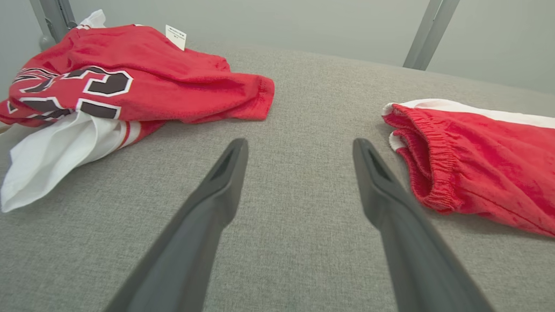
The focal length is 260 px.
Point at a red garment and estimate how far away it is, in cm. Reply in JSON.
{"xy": [116, 74], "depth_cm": 22.5}
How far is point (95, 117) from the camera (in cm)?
19.7
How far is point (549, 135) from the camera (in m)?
0.307
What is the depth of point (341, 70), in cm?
40.5
